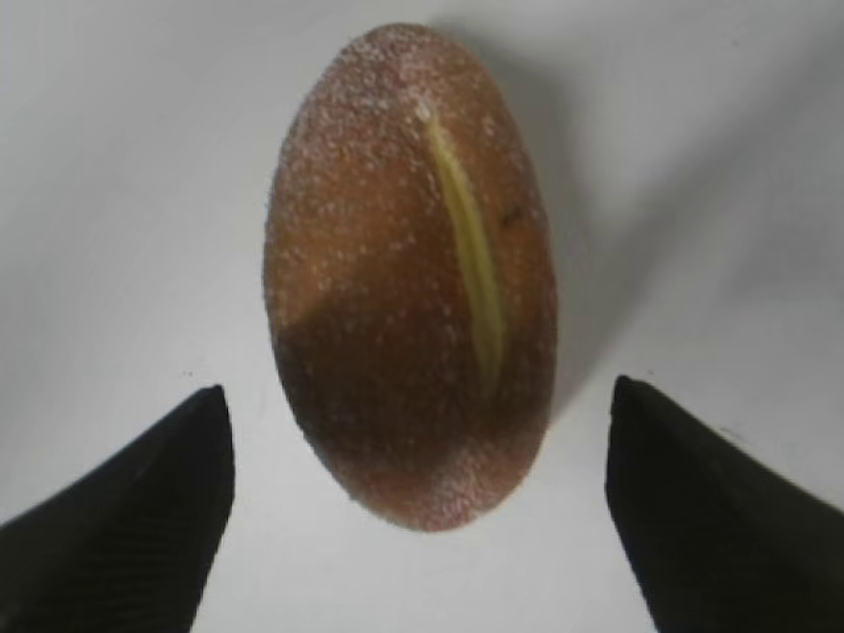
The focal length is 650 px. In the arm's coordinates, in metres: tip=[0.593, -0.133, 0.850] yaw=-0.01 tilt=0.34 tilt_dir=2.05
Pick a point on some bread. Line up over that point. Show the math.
Bread: pixel (410, 269)
Going straight down, the gripper lands at: (421, 423)
Offset right in the image ≈ -0.001 m
Offset up in the image ≈ 0.030 m
Image right, in the arm's axes = (cos(yaw), sin(yaw)) = (cos(-0.01), sin(-0.01)) = (1.000, -0.010)
Image up, in the arm's axes = (-sin(yaw), cos(yaw)) = (0.010, 1.000)
Move = offset right × image right + offset up × image up = -0.001 × (1.000, -0.010) + 0.030 × (0.010, 1.000) = (-0.001, 0.030) m
Goal = tip + move = (0.593, -0.133) + (-0.001, 0.030) = (0.592, -0.103) m
Distance to move = √((-0.001)² + 0.030²) = 0.030 m
Lined up before the move (within 0.02 m)? 0.030 ≥ 0.02, so no
